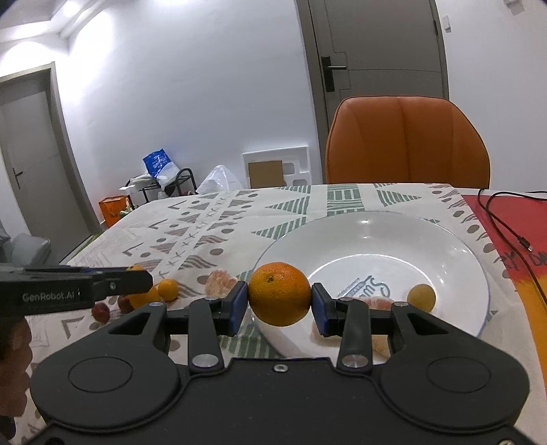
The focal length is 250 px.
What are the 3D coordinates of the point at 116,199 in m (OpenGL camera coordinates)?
(-1.591, 0.260, -2.088)

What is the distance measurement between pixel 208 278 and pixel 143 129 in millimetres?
2059

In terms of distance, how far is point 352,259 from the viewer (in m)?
0.26

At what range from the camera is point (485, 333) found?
0.474ft

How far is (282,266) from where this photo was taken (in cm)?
13.2

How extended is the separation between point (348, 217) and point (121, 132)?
2349 mm

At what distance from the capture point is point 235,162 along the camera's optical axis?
5.889 ft

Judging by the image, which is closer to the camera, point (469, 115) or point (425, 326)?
point (425, 326)

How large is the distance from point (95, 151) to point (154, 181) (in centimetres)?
97.9

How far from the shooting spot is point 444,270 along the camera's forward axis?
7.94 inches

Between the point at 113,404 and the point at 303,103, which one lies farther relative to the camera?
the point at 303,103

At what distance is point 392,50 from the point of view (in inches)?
45.91

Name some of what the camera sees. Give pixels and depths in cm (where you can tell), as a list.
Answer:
- white plate (369,236): 27.0 cm
- red mat (512,219)

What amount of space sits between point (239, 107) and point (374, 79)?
0.91 m

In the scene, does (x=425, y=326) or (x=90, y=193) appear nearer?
(x=425, y=326)

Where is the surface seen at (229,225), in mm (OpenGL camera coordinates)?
(-77, 1, -376)

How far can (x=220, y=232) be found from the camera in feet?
1.18

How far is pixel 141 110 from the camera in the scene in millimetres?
1722
